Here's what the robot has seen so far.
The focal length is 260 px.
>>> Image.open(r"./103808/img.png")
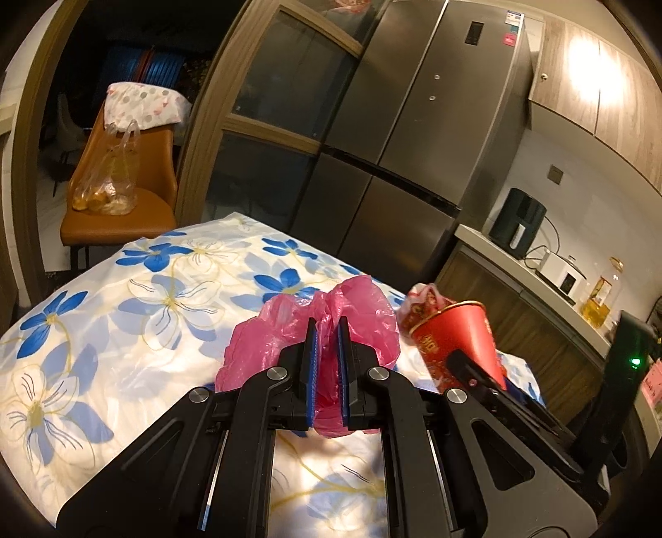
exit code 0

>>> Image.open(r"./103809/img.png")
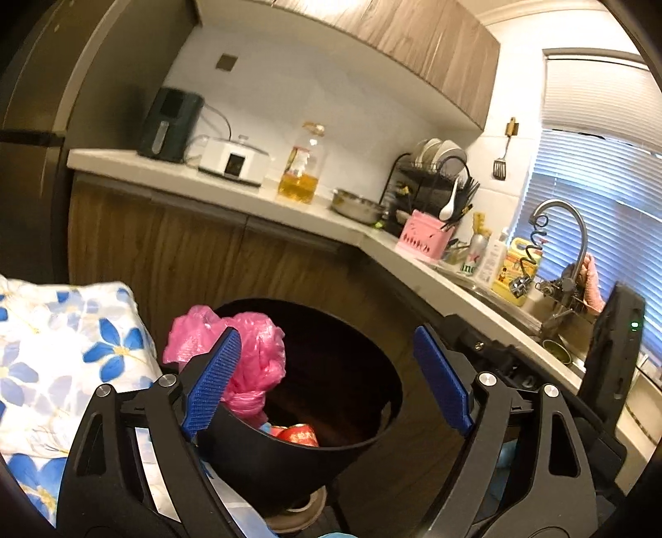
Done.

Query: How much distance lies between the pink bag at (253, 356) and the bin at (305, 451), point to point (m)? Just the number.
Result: 0.086
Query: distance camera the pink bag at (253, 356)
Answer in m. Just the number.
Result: 0.187
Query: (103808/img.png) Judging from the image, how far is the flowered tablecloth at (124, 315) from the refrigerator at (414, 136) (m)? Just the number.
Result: 0.954
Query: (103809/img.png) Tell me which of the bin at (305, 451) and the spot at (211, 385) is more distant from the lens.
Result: bin at (305, 451)
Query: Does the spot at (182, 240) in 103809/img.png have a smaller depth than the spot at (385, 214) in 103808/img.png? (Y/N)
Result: Y
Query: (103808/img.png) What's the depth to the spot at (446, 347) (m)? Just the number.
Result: 0.177
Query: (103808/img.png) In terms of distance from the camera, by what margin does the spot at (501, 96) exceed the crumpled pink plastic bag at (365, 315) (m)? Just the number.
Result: 0.420
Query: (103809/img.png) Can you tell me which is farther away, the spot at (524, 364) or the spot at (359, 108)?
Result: spot at (359, 108)
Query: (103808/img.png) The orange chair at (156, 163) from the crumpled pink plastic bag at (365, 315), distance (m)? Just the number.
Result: 1.079
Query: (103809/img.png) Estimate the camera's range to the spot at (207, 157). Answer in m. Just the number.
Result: 0.784
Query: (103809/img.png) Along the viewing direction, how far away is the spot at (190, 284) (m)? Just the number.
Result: 0.669
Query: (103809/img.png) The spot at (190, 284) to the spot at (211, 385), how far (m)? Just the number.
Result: 0.692
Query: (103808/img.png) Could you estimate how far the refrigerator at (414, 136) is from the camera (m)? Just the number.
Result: 0.804
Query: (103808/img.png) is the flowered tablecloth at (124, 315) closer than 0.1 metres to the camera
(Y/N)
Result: N
